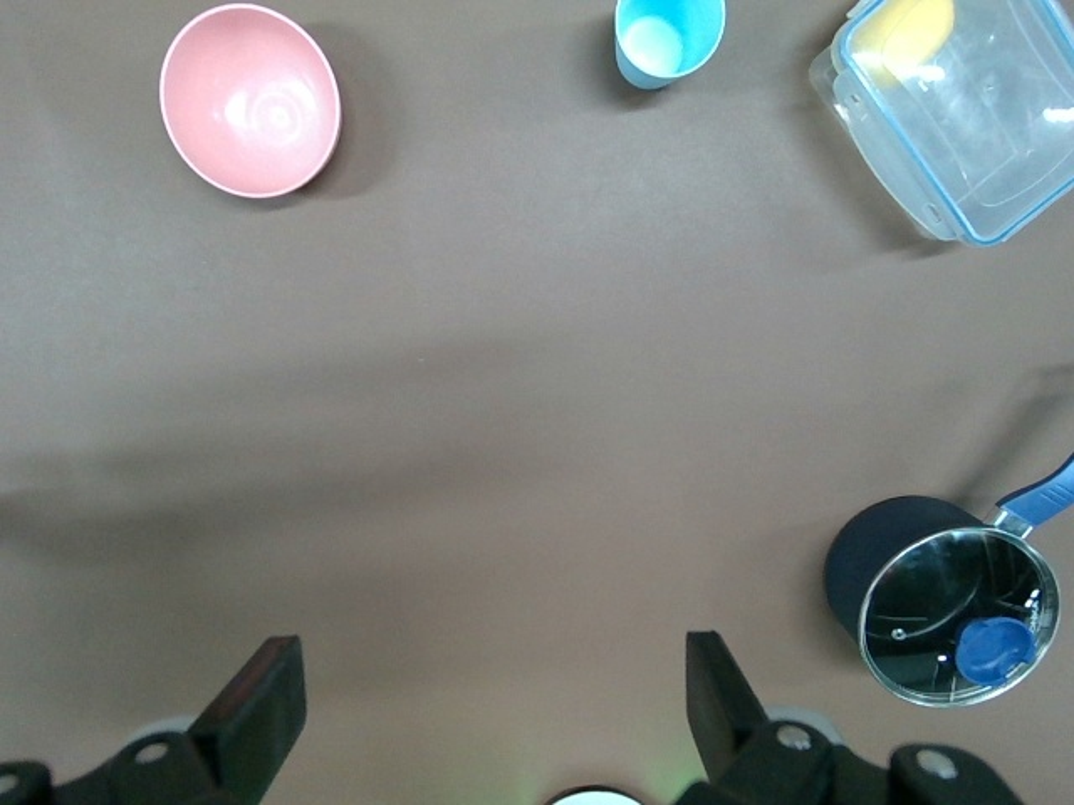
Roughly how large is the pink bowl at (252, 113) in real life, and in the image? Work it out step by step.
Physical size ≈ 13.3 cm
Edges: (188, 162), (312, 39)
Size in pixels = sqrt((312 - 188)^2 + (162 - 39)^2) = 175 px
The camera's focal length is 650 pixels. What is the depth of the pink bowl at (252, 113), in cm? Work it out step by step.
Depth = focal length * physical size / size in pixels = 650 * 13.3 / 175 = 49.4 cm
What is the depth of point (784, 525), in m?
0.614
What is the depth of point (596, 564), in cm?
62.2
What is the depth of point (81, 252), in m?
0.553
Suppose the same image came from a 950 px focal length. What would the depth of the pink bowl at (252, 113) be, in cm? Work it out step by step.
Depth = focal length * physical size / size in pixels = 950 * 13.3 / 175 = 72.2 cm
